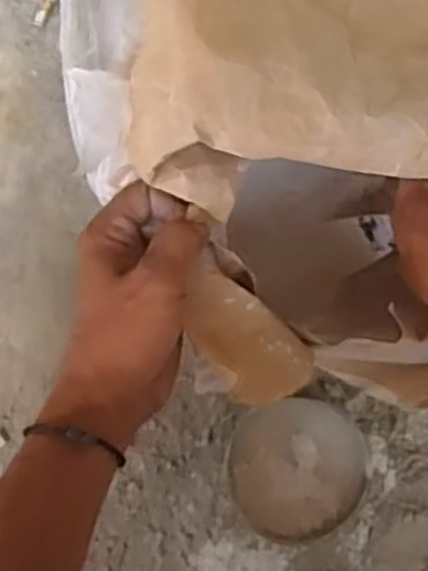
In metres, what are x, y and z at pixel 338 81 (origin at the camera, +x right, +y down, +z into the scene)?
(0.067, -0.111, 0.441)

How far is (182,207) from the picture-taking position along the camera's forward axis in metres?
0.49

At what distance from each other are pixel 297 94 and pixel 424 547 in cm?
39.4

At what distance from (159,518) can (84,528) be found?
0.26 metres

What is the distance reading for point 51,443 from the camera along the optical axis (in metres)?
0.42

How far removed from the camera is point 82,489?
416 mm

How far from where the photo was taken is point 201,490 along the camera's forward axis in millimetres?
675

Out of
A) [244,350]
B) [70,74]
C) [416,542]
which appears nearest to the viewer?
[70,74]

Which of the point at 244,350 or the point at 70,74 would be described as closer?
the point at 70,74

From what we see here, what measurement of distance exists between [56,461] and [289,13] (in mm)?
268

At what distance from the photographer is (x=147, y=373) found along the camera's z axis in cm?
45.5

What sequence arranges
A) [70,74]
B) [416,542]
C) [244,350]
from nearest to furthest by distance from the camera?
[70,74] < [244,350] < [416,542]

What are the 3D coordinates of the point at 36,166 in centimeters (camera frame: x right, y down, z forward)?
(-14.5, -10.0, 70.5)

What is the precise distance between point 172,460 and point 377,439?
0.16 metres

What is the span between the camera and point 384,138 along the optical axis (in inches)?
17.01

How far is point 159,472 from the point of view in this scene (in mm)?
680

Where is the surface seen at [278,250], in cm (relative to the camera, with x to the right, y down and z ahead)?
(5.4, -3.0, 68.5)

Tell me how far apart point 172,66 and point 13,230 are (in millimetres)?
315

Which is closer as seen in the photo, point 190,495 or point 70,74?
point 70,74

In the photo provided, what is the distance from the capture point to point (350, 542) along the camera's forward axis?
25.90 inches

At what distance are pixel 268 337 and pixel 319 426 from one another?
0.13 m

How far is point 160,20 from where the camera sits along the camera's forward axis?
43.5 centimetres
